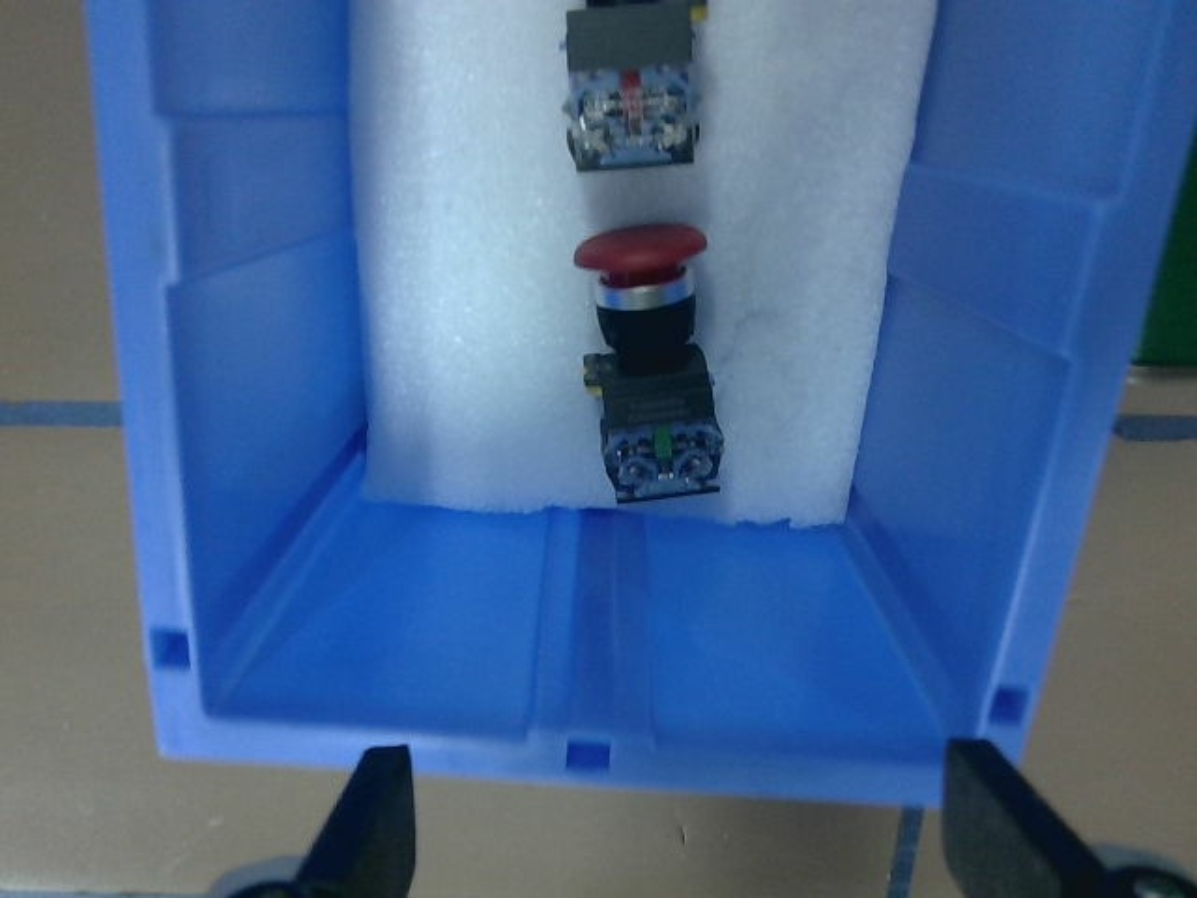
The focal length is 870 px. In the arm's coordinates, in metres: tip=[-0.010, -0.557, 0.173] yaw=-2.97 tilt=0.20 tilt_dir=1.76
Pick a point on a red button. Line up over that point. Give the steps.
Red button: at (633, 257)
Going straight down, the gripper lands at: (636, 460)
Error right in the picture: about -0.002 m
Error up in the picture: about 0.082 m
Picture right, in the arm's axes = (cos(yaw), sin(yaw)) = (cos(-2.97), sin(-2.97)) = (-0.985, -0.171)
Picture up, in the arm's axes = (-sin(yaw), cos(yaw)) = (0.171, -0.985)
Move = error right * picture right + error up * picture up = -0.002 * (-0.985, -0.171) + 0.082 * (0.171, -0.985) = (0.016, -0.080) m
Goal = tip + move = (-0.010, -0.557) + (0.016, -0.080) = (0.006, -0.637) m
Length of the move = sqrt(0.016^2 + (-0.080)^2) = 0.082 m
Lined up before the move (within 0.02 m)? 0.082 >= 0.02, so no
